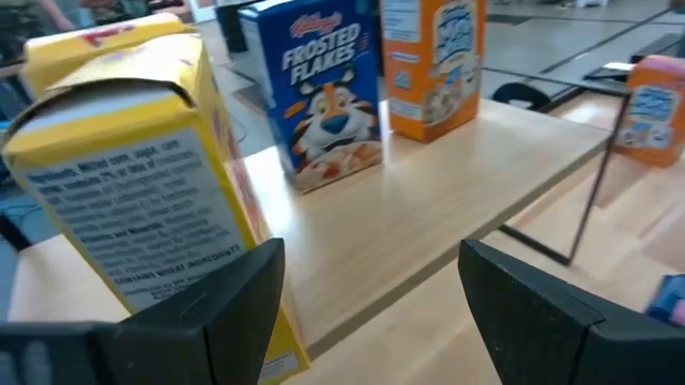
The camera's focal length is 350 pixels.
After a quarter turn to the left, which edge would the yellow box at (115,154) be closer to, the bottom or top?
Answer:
bottom
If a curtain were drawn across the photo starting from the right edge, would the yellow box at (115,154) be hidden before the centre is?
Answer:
no
